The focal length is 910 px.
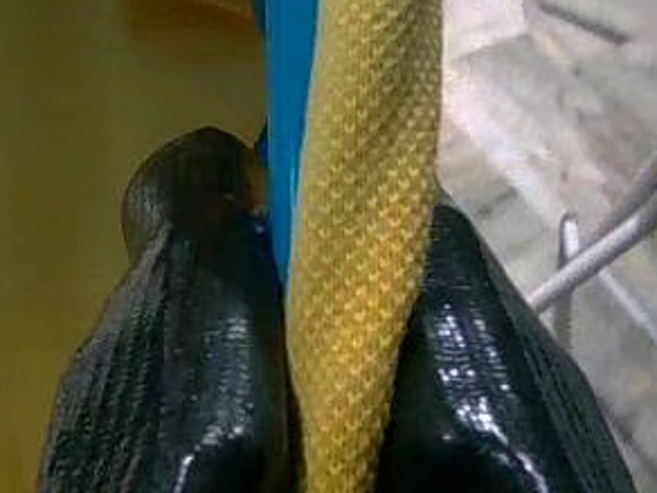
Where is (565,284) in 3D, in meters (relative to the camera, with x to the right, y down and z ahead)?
(0.231, 0.036, 0.939)

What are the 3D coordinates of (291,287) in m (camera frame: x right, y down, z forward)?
(-0.003, 0.003, 0.063)

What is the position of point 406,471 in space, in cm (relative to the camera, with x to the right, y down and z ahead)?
(0.5, 1.4, 5.9)

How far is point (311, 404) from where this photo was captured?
60 millimetres

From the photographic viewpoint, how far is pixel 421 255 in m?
0.063

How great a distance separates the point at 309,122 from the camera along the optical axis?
0.201ft

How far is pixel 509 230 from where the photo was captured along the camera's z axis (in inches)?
50.70

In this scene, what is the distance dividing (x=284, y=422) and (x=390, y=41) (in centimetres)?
2.5

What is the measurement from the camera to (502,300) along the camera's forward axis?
6.7 cm

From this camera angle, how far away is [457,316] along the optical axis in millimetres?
64

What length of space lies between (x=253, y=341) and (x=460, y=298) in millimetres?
15

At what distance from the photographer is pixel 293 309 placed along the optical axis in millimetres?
62

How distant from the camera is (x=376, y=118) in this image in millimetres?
59

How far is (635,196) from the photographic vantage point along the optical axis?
916 millimetres
